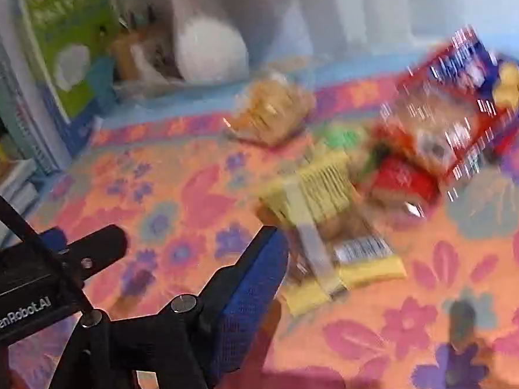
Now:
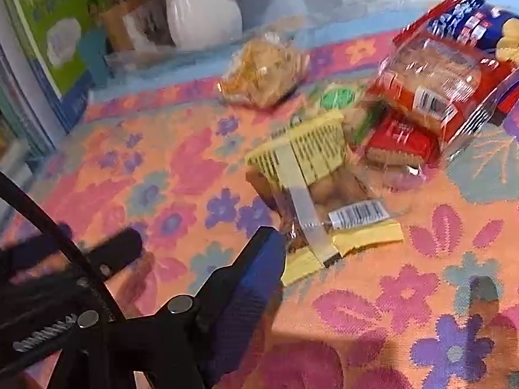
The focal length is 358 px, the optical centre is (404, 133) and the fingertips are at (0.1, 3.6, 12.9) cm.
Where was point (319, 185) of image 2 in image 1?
[327, 223]
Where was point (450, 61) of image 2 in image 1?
[450, 105]
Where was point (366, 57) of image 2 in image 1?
[370, 100]
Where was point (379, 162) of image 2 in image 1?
[382, 202]
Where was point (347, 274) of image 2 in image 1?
[352, 306]
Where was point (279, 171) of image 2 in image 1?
[288, 208]
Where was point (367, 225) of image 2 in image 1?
[371, 260]
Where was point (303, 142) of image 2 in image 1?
[310, 181]
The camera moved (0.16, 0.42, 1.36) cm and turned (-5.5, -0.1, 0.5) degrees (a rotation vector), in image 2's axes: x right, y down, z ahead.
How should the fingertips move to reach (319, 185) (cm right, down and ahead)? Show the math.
In image 1: (327, 223)
Lens distortion: too large to triangulate
Depth by eye ~ 17.2 cm
Right of the camera ~ -4.2 cm
Down from the camera ~ 2.6 cm
Offset = (right, down, depth) - fingertips = (-4.2, 2.6, 17.2) - (0.1, 3.6, 12.9) = (-4.3, -1.0, 4.3) cm
Between the fingers? no
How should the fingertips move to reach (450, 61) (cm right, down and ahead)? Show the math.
In image 1: (450, 105)
Lens distortion: too large to triangulate
Depth by eye ~ 20.7 cm
Right of the camera = (x - centre x) * depth / focal length = (450 - 404) * 20.7 / 358 = 2.7 cm
Down from the camera = (y - centre y) * depth / focal length = (61 - 133) * 20.7 / 358 = -4.2 cm
Offset = (right, down, depth) - fingertips = (2.7, -4.2, 20.7) - (0.1, 3.6, 12.9) = (2.6, -7.8, 7.8) cm
Between the fingers? no
